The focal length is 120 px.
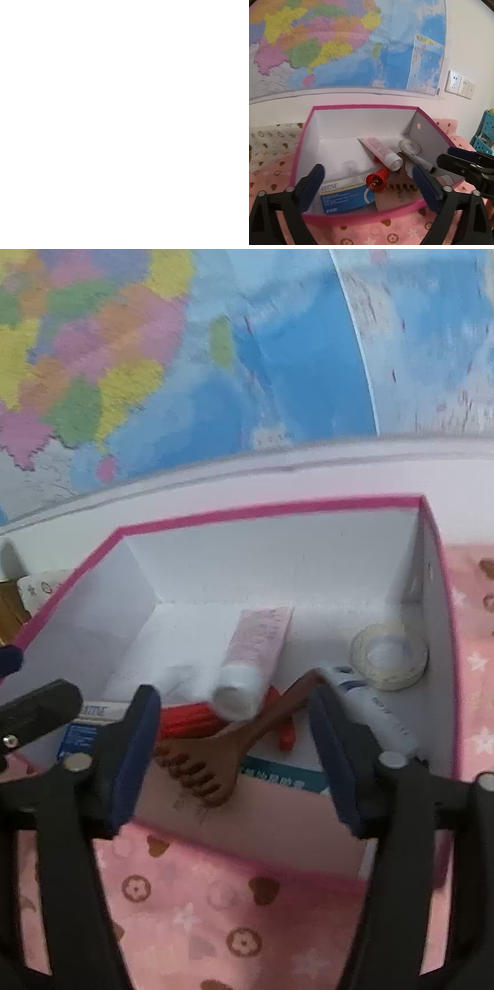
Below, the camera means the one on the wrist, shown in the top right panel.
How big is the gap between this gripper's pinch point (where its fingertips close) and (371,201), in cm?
9.7

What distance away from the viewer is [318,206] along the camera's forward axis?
15.1cm

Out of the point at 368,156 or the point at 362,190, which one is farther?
the point at 368,156

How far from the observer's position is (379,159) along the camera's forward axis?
0.881 ft

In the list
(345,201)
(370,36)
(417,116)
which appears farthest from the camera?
(417,116)

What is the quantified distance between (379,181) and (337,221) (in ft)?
0.37

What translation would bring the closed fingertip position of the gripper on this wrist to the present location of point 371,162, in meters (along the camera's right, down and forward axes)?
(0.004, 0.051, 0.143)

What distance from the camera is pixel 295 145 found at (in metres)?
0.29

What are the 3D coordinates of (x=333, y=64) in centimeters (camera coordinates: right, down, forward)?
(-9.1, -14.6, 25.1)

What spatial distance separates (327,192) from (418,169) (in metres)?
0.16

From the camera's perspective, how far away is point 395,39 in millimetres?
248

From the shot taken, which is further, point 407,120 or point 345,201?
point 407,120

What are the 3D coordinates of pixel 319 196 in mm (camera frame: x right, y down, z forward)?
(-97, 138, 169)

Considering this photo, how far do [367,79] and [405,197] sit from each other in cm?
28.4

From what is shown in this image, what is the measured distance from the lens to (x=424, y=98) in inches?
14.48

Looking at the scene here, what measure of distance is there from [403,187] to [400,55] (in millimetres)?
314

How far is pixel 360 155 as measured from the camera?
0.936ft

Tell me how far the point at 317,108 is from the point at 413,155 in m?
0.28

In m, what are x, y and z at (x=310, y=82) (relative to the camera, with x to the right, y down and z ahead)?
(-0.156, -0.106, 0.257)

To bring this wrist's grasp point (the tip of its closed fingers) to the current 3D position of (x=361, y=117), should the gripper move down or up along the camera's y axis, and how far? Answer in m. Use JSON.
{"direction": "up", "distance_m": 0.058}

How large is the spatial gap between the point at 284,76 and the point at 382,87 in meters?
0.27

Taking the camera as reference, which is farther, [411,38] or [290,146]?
[290,146]

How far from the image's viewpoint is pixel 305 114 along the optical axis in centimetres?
29.4

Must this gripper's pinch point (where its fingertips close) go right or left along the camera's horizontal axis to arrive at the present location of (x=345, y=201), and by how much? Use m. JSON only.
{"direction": "left", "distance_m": 0.041}

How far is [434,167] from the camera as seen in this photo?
252 mm

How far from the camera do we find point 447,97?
38.9 cm

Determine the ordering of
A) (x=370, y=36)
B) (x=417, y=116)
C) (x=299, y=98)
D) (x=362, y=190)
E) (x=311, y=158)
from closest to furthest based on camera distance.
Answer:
1. (x=362, y=190)
2. (x=311, y=158)
3. (x=370, y=36)
4. (x=299, y=98)
5. (x=417, y=116)
